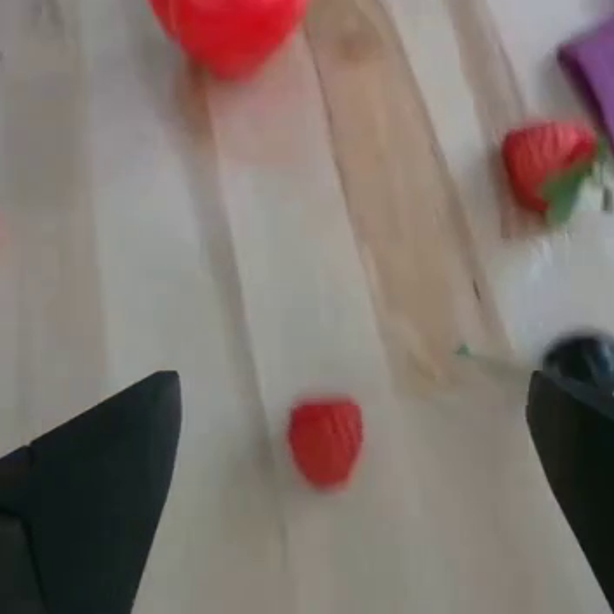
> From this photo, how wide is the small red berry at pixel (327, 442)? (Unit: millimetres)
Edge to edge, the small red berry at pixel (327, 442) spans 22 mm.
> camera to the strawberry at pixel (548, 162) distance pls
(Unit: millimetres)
In this image, the depth of the strawberry at pixel (548, 162) is roughly 198 mm.
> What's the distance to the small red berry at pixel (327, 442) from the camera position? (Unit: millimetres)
The z-distance from the camera to the small red berry at pixel (327, 442) is 165 mm.
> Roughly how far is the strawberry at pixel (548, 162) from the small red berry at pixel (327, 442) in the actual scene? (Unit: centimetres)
The direct distance between the strawberry at pixel (548, 162) and the small red berry at pixel (327, 442) works out to 12.3 cm.
